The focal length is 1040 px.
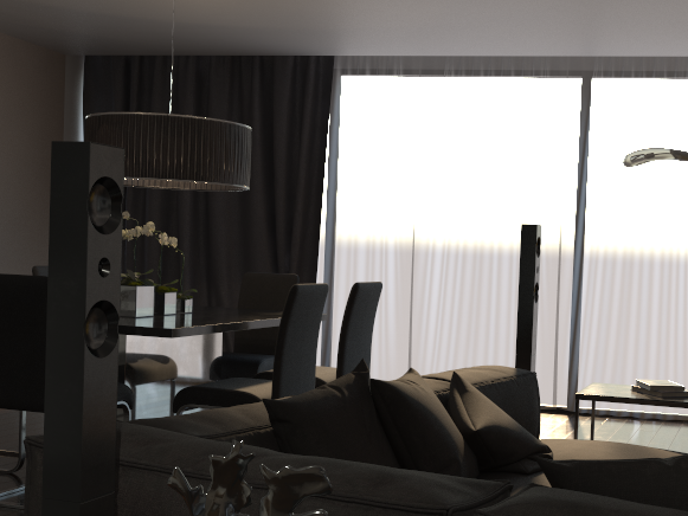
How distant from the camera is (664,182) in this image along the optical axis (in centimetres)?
727

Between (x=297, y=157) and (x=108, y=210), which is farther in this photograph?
(x=297, y=157)

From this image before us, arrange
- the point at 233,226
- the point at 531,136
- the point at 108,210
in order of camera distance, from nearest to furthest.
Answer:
the point at 108,210, the point at 531,136, the point at 233,226

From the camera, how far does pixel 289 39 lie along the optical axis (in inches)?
277

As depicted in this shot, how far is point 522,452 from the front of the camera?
3200 mm

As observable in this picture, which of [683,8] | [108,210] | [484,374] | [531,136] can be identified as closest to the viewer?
[108,210]

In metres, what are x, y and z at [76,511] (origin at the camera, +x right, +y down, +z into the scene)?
(-0.43, 0.41, 1.73)

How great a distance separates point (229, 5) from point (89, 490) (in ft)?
15.7

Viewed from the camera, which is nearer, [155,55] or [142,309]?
[142,309]

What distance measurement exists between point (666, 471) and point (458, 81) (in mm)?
6041

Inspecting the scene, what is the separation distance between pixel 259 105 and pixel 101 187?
623 cm

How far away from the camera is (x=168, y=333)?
4.47 meters

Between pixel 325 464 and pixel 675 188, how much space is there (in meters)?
5.74

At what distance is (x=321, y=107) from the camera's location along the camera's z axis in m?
7.86

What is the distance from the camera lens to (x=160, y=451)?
219 centimetres

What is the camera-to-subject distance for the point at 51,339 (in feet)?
5.73

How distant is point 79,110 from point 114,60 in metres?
0.47

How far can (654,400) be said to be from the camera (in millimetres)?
4120

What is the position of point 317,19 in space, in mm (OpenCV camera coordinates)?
(-146, -1430, 6367)

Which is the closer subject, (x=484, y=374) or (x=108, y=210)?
(x=108, y=210)

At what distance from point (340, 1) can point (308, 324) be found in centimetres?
208

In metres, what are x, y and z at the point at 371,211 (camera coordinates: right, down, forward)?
(0.21, -0.35, 7.91)

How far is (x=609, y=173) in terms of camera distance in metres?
7.38
